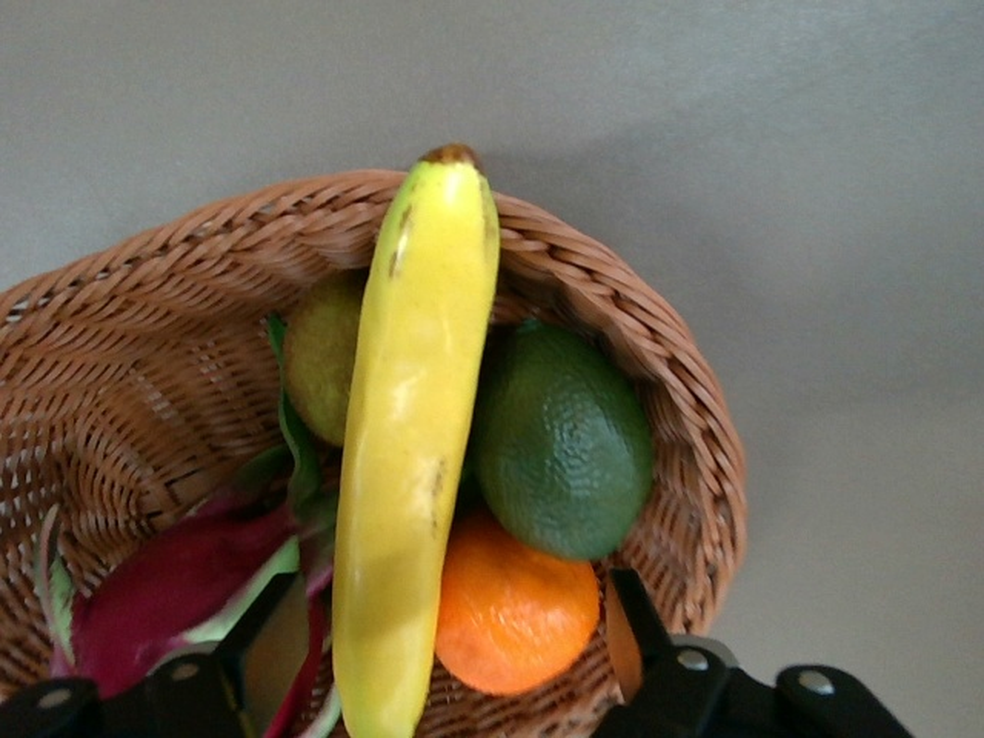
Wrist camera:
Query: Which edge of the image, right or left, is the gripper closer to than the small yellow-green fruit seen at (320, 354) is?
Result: right
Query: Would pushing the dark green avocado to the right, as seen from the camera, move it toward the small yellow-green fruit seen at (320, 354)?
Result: no
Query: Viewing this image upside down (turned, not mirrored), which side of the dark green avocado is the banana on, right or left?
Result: right
